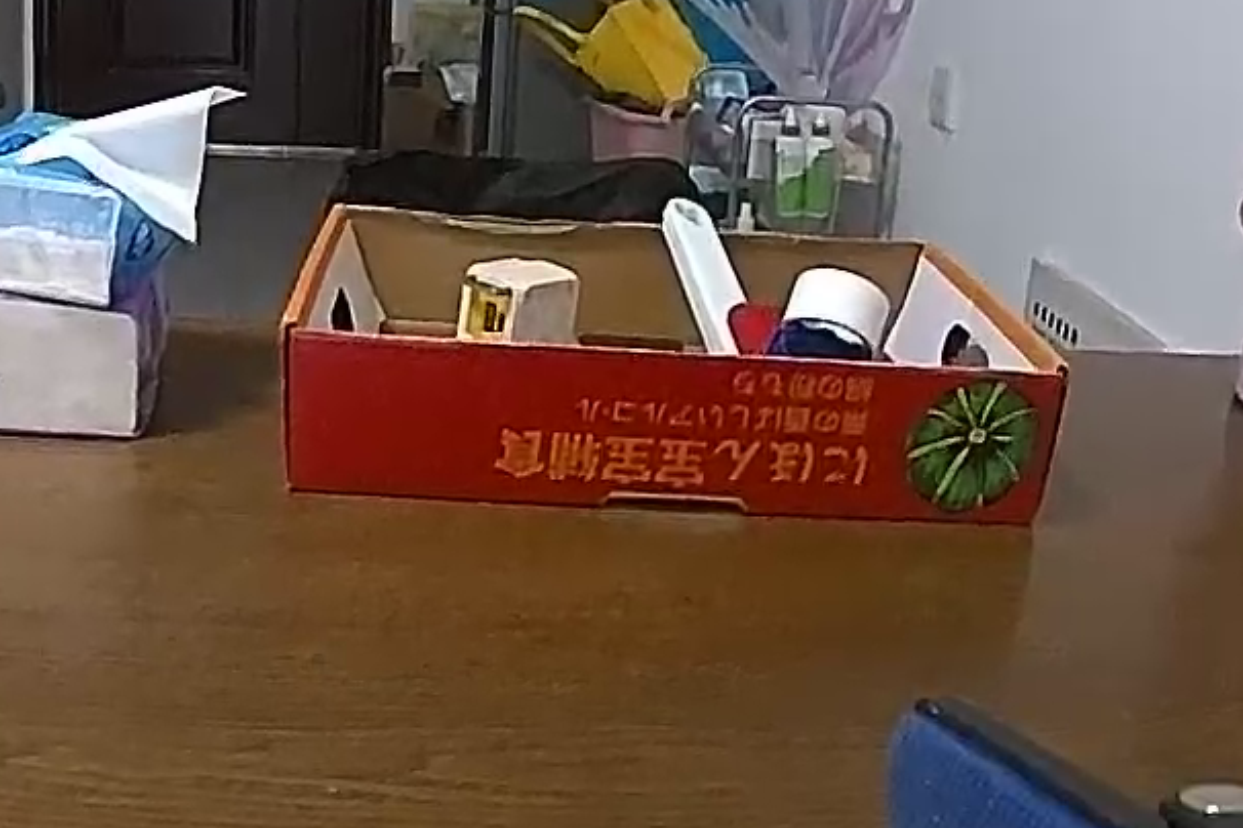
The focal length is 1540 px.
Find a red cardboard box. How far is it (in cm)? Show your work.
Pixel: (394, 406)
Opposite edges: (284, 347), (1062, 393)
Apparent span = sqrt((1062 - 284)^2 + (393 - 347)^2) = 779 px
Physical span ≈ 32.5 cm
Distance = focal length * physical span / apparent span = 1540 * 32.5 / 779 = 64.2 cm
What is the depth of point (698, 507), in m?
0.632
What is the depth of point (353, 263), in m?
0.800
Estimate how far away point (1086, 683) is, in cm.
49.5
